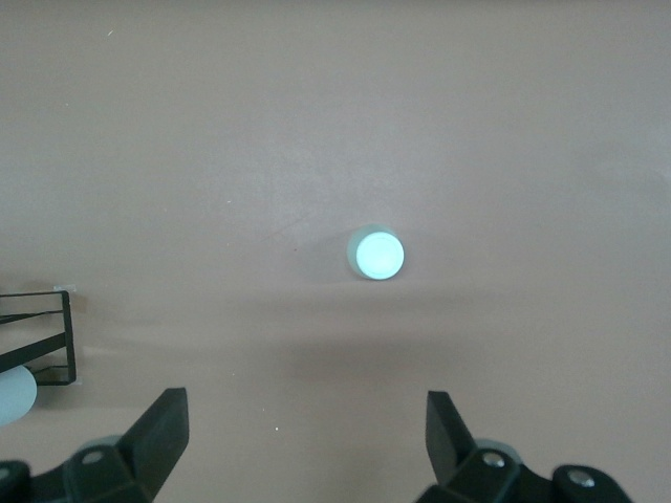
Say whether the arm needs to shift left or right to align with the light blue cup at (x=375, y=256).
right
Forward distance along the tool axis, fingertips to the light blue cup at (x=375, y=256)?
approx. 0.317 m
Does the robot need to move its hand up or down, as its camera sees things, to point at the light blue cup at (x=375, y=256)?
up
